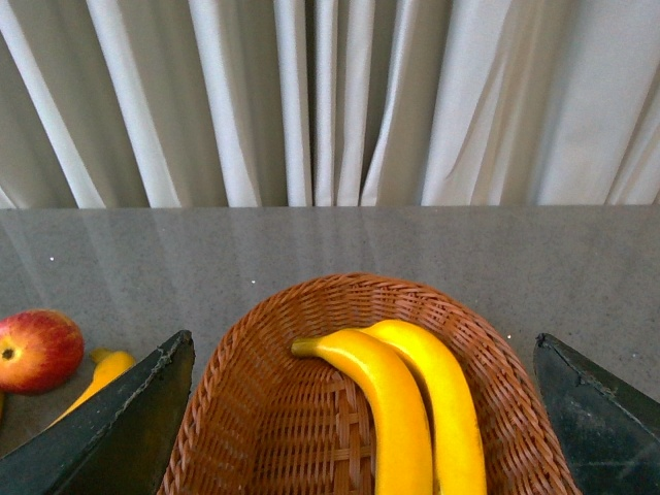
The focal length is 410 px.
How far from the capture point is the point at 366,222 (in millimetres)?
628

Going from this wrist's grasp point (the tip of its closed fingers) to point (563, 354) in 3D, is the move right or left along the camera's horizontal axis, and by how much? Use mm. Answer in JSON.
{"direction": "right", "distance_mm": 43}

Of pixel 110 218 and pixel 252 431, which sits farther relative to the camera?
pixel 110 218

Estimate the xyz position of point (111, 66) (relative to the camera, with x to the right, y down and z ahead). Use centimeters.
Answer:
(-29.5, -25.2, 55.1)

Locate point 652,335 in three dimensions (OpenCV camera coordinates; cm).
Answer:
(33.1, 8.6, 41.8)

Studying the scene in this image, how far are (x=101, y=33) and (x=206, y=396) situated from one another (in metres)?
0.499

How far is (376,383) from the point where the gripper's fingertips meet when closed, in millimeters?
220

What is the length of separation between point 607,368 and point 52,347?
1.664 feet

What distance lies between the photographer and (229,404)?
12.15 inches

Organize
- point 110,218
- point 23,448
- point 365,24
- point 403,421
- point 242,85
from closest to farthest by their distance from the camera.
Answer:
point 23,448 < point 403,421 < point 365,24 < point 242,85 < point 110,218

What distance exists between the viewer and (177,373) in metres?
0.089

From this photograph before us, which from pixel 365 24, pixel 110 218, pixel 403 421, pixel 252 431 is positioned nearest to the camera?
pixel 403 421

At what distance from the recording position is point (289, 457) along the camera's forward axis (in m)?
0.304

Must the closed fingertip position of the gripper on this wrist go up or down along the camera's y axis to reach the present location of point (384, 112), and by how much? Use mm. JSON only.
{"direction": "up", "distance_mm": 219}

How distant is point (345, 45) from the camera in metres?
0.522

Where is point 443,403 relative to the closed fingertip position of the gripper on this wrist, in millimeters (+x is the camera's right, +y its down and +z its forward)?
(72, 84, 187)

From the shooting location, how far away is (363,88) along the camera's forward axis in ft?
1.801

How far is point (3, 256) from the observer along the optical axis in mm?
565

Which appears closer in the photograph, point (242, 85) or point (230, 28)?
point (230, 28)

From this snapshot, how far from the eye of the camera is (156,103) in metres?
0.589

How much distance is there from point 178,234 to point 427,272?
0.361 metres

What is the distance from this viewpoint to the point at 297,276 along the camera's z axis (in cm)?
51.6

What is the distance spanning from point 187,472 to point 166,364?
0.208 meters

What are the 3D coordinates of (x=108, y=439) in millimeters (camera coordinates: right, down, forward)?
(-36, 31, 66)

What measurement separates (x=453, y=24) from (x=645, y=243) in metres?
0.396

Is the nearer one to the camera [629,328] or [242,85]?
[629,328]

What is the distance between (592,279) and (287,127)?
0.451 metres
